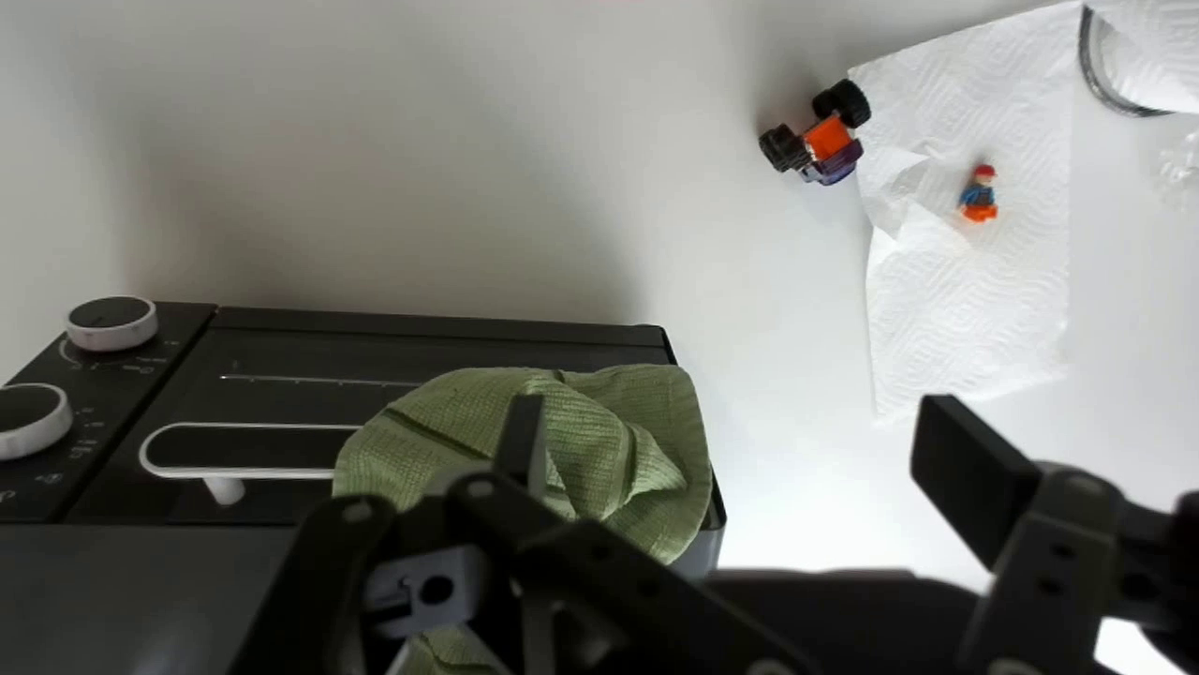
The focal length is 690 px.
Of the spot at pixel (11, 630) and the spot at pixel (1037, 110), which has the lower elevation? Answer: The spot at pixel (1037, 110).
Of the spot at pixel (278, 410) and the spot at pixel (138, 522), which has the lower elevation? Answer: The spot at pixel (278, 410).
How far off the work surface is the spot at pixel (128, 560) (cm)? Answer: 20.5 cm.
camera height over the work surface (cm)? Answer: 44.9 cm.
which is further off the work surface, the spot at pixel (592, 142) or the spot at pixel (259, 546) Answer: The spot at pixel (259, 546).
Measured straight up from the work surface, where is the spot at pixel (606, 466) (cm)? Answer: 22.1 cm.
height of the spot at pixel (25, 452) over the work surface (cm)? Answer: 17.3 cm.
